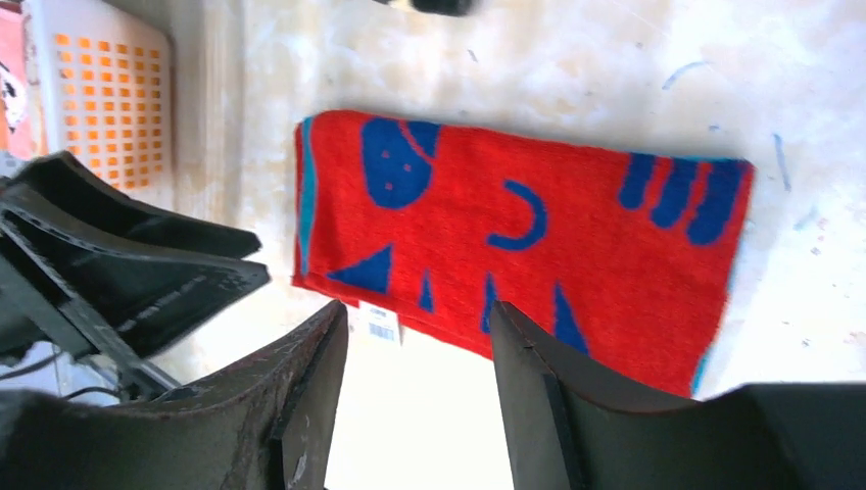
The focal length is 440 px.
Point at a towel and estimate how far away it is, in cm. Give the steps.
Position in the image: (459, 218)
Endpoints: (298, 225), (728, 279)
Size in pixels = √((728 - 298)² + (279 - 225)²) = 433 px
Actual size ≈ 25.3 cm
Depth = focal length × actual size / size in pixels = 440 × 25.3 / 433 = 25.7 cm
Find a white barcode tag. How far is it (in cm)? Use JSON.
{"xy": [380, 322], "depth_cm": 30.8}
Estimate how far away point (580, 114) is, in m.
0.217
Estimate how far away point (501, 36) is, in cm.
23.0
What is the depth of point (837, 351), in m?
0.183
